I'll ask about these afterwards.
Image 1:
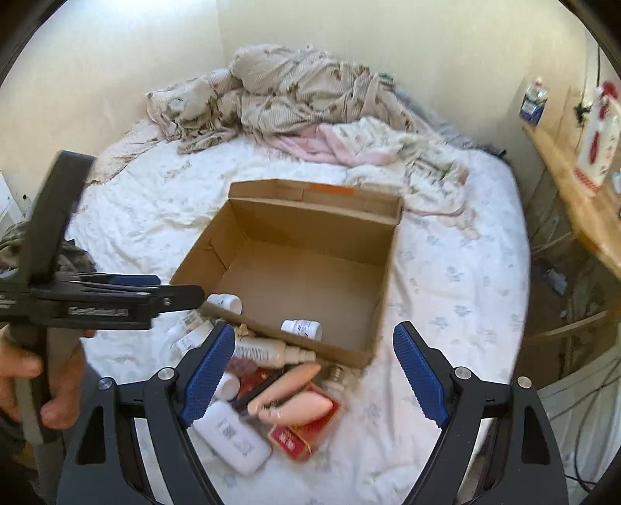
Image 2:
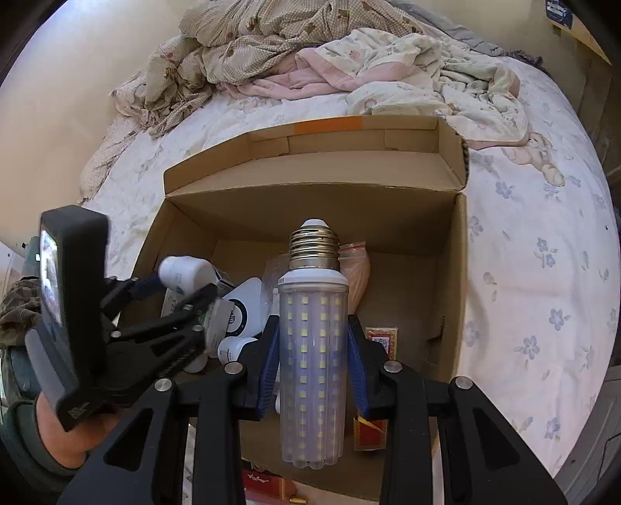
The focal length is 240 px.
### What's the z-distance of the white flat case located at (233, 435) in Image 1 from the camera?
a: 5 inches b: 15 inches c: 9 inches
c

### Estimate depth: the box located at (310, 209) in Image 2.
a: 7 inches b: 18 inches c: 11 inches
a

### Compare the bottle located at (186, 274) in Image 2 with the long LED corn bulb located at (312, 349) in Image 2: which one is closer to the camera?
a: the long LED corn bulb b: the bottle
a

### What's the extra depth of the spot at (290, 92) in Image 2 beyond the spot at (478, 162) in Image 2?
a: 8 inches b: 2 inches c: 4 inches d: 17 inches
a

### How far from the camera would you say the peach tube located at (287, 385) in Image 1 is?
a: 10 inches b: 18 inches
a

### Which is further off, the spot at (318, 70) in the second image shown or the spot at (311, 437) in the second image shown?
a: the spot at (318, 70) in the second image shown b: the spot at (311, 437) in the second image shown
a

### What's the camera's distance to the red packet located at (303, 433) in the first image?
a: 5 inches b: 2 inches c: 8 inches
c

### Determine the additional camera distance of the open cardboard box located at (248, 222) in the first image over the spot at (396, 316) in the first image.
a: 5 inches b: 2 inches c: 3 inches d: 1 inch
c

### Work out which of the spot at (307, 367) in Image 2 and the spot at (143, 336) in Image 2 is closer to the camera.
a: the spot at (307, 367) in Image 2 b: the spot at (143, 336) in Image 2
a

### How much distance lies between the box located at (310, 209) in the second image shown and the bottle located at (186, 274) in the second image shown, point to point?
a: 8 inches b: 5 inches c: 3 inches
b

